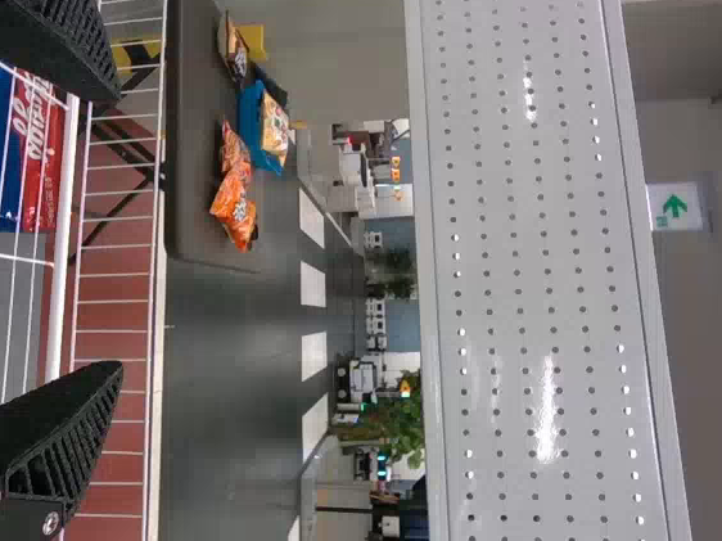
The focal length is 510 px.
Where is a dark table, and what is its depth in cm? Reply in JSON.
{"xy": [195, 129], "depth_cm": 129.8}
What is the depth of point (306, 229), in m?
6.454
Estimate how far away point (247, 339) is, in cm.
408.9
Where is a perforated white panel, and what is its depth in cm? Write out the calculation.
Position in the image: (536, 246)
Endpoints: (416, 239), (649, 227)
Size in pixels = √((649 − 416)² + (239 − 227)²) = 233 px
Real size ≈ 19.1 cm
Distance = focal length × real size / size in pixels = 510 × 19.1 / 233 = 41.8 cm
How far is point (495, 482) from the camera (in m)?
0.397
